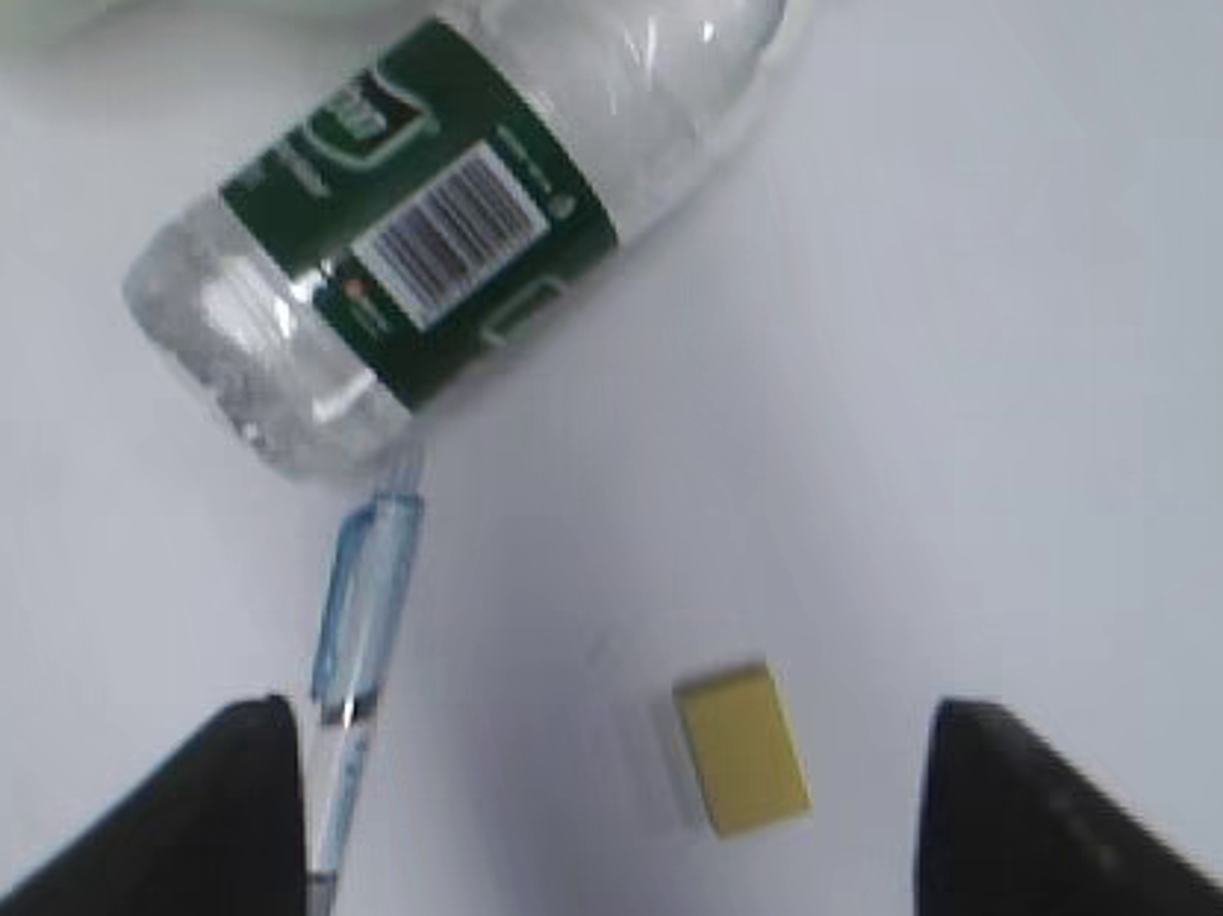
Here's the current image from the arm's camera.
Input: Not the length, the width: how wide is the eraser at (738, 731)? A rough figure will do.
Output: Looks like 2 centimeters.
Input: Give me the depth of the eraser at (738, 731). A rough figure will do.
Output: Its depth is about 32 centimeters.
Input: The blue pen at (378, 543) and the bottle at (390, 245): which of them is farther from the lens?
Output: The blue pen is the more distant one.
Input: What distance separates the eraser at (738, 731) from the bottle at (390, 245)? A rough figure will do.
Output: Roughly 13 centimeters in a straight line.
